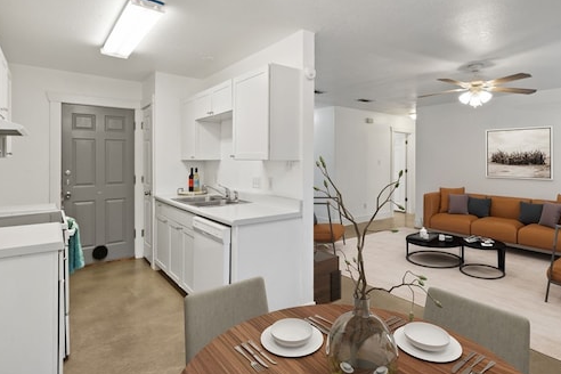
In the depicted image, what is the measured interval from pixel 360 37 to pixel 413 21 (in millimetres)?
511

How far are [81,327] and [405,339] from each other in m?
2.74

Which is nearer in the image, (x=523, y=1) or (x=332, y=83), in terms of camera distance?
(x=523, y=1)

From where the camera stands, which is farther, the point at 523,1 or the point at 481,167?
the point at 481,167

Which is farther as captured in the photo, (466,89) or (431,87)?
(431,87)

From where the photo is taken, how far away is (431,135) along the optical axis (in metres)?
6.51

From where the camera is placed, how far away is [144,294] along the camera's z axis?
11.5ft

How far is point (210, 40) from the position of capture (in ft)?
10.2

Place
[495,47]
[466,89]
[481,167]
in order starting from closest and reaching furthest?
[495,47] → [466,89] → [481,167]

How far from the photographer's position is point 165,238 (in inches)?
153

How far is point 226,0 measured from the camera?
232 centimetres

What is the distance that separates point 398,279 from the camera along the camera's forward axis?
3.80 metres

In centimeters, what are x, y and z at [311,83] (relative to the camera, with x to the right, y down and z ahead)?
(29, -93, 291)

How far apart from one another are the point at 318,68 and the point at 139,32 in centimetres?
217

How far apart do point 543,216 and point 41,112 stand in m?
6.85

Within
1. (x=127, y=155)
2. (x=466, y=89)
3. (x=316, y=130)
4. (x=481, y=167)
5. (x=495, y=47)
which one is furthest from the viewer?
(x=316, y=130)

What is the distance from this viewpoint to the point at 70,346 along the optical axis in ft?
8.39

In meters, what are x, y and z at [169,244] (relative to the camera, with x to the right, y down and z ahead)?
(-1.24, 0.64, 3.77)

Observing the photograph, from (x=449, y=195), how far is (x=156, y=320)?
5032 mm

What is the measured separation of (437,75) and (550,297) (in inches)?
114

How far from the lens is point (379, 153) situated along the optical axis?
747cm

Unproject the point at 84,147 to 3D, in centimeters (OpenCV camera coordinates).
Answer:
(-256, -52, 443)

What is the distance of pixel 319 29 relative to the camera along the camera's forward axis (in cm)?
281
